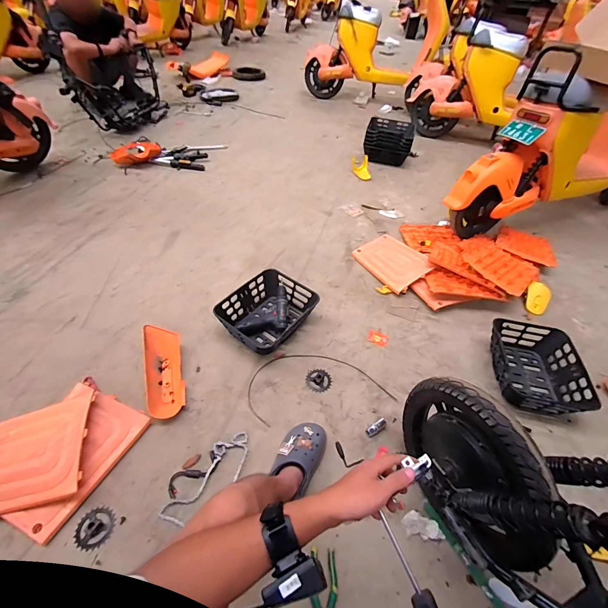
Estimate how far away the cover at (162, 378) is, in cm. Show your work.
Edge pixels: (159, 327), (165, 420)
Real span ≈ 30.0 cm
Span in the image = √((165 - 159)² + (420 - 327)²) = 93 px
Focal length ≈ 320 px
Depth = focal length × real span / span in the image = 320 × 30.0 / 93 = 103.2 cm
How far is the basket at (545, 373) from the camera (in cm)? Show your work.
Edge pixels: (493, 320), (600, 408)
Real span ≈ 47.7 cm
Span in the image = √((600 - 493)² + (408 - 320)²) = 139 px
Depth = focal length × real span / span in the image = 320 × 47.7 / 139 = 109.8 cm
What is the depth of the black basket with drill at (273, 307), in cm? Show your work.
Edge pixels: (236, 339), (295, 280)
Real span ≈ 31.1 cm
Span in the image = √((295 - 236)² + (339 - 280)²) = 83 px
Depth = focal length × real span / span in the image = 320 × 31.1 / 83 = 119.9 cm
